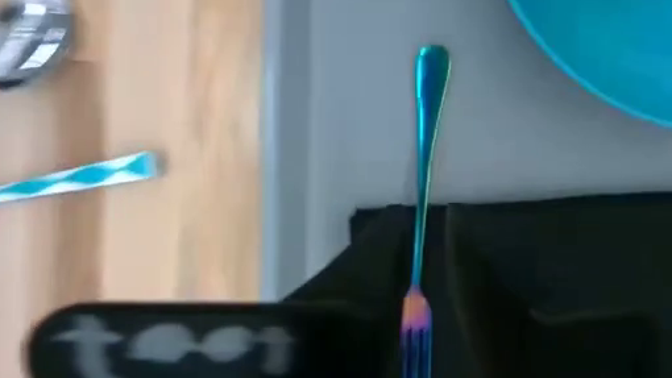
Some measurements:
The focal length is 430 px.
Question: Compute the x-y correction (tool frame, no approach) needed to point the gripper at the slim iridescent teal utensil located at column 434, row 58. Give it in cm. Number only. Count left and down as positive.
Answer: (-1.3, -2.1)

Question: can u tell if the teal-handled spoon located at column 29, row 32 is left or right of gripper
Answer: left

Question: In the wrist camera's image, what's the vertical gap between the teal-handled spoon located at column 29, row 32 and the gripper's pointing direction? Give it in cm. Number only. Count down as positive.
Answer: -3.7

